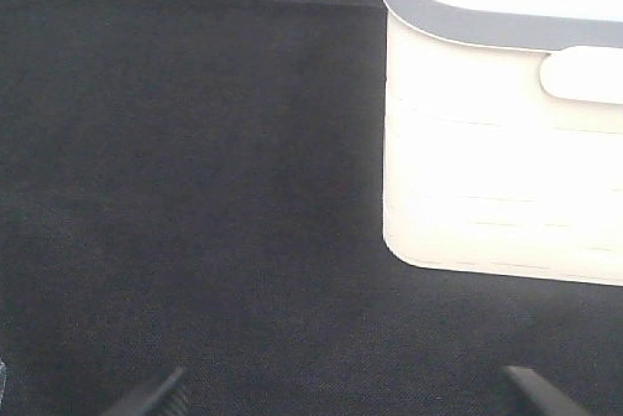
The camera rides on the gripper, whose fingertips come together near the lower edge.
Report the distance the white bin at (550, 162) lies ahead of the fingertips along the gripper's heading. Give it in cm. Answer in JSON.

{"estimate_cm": 23}

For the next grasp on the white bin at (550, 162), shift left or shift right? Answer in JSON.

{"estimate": "right"}

